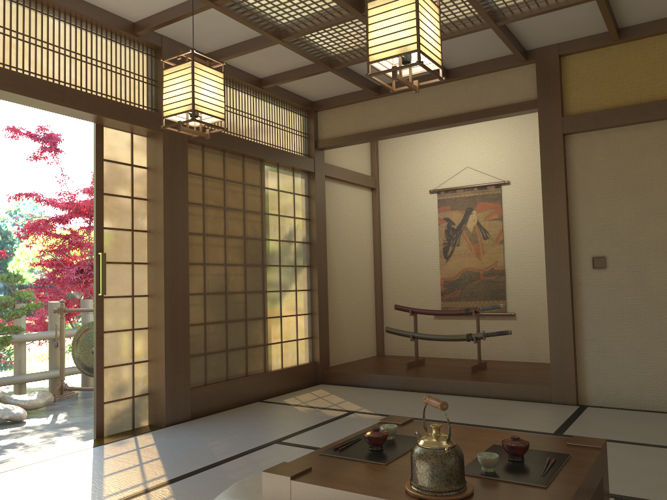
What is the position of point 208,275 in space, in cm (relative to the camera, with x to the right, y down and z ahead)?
(-105, 22, 488)

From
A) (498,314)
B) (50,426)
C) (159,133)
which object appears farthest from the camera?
(498,314)

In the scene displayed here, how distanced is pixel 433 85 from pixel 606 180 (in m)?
1.81

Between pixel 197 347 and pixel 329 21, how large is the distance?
8.98 ft

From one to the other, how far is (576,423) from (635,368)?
2.76 ft

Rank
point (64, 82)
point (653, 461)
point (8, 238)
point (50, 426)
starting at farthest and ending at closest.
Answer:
point (8, 238) → point (50, 426) → point (64, 82) → point (653, 461)

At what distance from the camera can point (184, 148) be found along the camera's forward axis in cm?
460

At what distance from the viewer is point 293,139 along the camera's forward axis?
19.7ft

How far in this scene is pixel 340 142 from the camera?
6025 millimetres

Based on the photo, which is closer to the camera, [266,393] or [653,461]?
[653,461]

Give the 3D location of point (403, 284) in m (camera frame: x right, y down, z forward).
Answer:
(0.86, 0.43, 7.11)

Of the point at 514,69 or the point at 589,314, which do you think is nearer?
the point at 589,314

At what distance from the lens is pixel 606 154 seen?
4673mm

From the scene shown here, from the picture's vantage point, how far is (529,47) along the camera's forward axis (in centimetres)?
492

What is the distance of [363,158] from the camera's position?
719 cm

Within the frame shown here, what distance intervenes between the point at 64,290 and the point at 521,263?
18.7 feet

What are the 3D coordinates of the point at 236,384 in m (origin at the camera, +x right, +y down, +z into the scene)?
(-0.84, 1.17, 5.02)

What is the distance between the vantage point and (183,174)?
4583 millimetres

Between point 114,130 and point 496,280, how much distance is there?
4.26 meters

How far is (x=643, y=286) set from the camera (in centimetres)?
450

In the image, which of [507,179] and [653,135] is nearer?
[653,135]

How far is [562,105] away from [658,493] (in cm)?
321

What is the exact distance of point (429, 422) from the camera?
2.78 m
